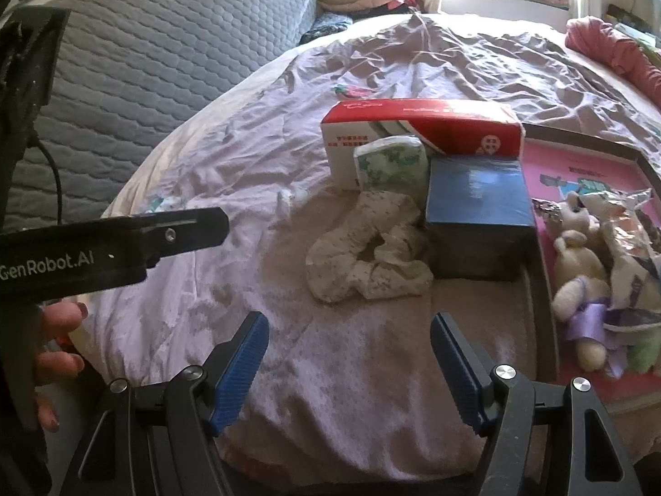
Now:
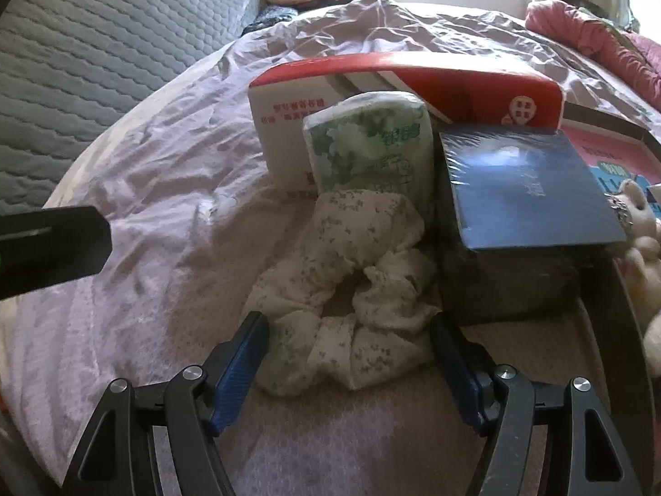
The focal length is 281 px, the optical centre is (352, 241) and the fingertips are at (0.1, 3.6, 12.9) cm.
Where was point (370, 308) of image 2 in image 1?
[381, 253]
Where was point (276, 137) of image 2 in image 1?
[338, 155]
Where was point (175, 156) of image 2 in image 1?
[257, 156]
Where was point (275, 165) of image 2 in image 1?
[336, 172]
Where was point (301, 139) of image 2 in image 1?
[352, 161]
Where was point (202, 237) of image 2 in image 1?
[285, 213]
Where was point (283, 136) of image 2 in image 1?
[342, 155]
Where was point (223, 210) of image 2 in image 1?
[299, 197]
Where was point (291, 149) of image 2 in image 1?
[346, 164]
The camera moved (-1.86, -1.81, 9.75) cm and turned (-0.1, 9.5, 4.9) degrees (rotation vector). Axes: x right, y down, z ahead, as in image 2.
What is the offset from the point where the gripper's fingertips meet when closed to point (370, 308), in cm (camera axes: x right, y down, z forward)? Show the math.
Same point in image 1: (381, 253)
Lens distortion: small
Without the rotation = (381, 253) rotated by (0.1, -9.5, -4.9) degrees = (335, 252)
Shift in y = 252 - 308 = -56 px
Pixels from centre = 252 - 241 = 11 px
Depth = (focal length × move down - pixels from centre × move ahead) / shift = (281 × (-1.81) - 11 × 9.75) / (-56) = (-508.61 - 107.25) / (-56) = -615.86 / (-56) = 11.0 cm
Right of the camera = (x - centre x) × depth / focal length = (370 - 352) × 11.0 / 281 = 0.7 cm
Down from the camera = (y - centre y) × depth / focal length = (308 - 241) × 11.0 / 281 = 2.6 cm
Offset = (right, down, depth) - fingertips = (0.7, 2.6, 11.0) - (0.1, 3.6, 12.9) = (0.6, -1.0, -1.9) cm
If I closed now, would that point be between the fingertips? maybe
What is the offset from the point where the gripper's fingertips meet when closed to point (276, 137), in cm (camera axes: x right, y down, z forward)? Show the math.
Same point in image 1: (338, 155)
Lens distortion: too large to triangulate
Estimated depth ≈ 14.7 cm
Right of the camera ≈ -4.3 cm
Down from the camera ≈ -5.9 cm
Offset = (right, down, depth) - fingertips = (-4.3, -5.9, 14.7) - (0.1, 3.6, 12.9) = (-4.4, -9.5, 1.8) cm
If I closed now, would that point be between the fingertips? no
